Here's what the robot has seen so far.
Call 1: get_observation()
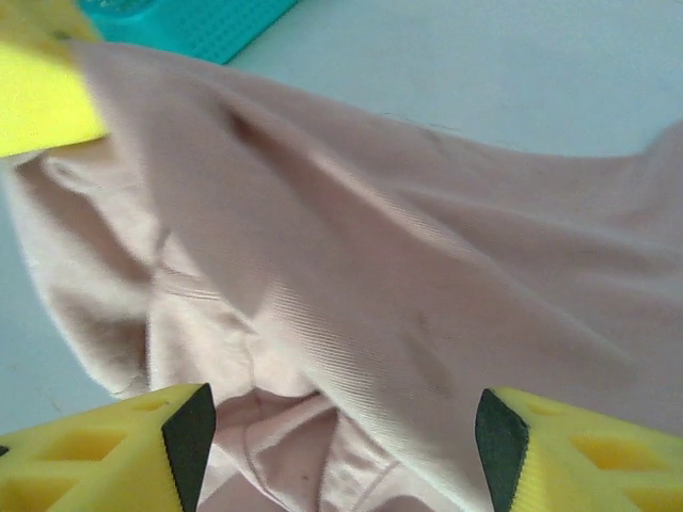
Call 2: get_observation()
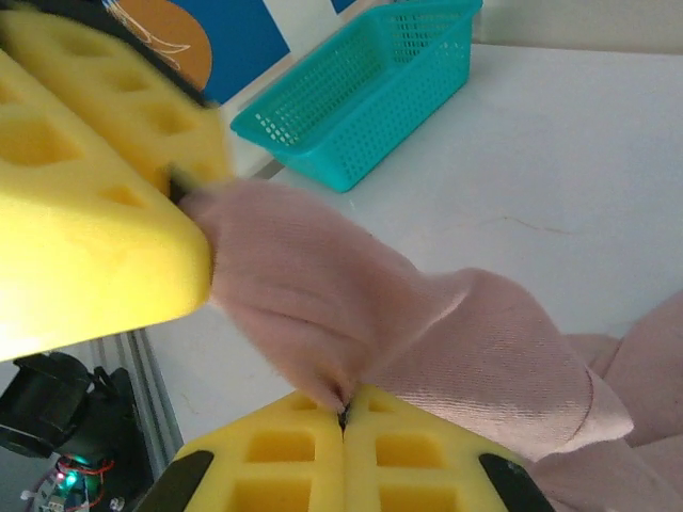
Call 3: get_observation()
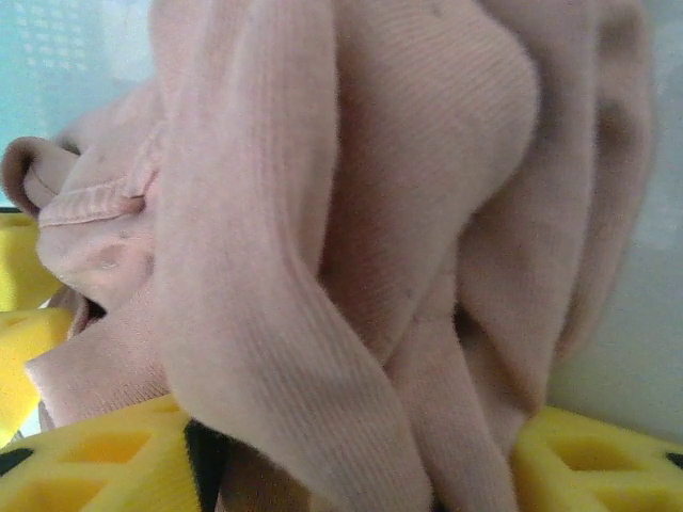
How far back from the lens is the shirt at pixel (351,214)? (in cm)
Its depth is about 6.2 cm.
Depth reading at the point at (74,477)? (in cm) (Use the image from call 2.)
44.2 cm from the camera.
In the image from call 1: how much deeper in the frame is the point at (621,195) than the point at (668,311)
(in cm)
The gap is 5.1 cm.
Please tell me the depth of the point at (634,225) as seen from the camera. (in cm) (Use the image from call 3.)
6.5 cm.
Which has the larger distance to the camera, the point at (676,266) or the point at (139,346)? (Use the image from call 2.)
The point at (139,346), by depth.
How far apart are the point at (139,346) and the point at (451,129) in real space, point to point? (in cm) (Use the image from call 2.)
Just about 52.8 cm.
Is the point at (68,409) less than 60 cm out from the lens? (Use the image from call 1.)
yes
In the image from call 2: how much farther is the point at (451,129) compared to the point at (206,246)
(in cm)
Around 51.4 cm deeper.
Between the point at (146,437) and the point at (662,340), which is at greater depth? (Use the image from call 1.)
The point at (662,340) is further away.
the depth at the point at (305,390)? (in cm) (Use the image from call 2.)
Looks like 7.9 cm.
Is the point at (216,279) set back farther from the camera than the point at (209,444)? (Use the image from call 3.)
no
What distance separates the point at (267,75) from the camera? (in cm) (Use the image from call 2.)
Roughly 70.7 cm.
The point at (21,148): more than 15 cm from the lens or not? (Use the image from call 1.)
no
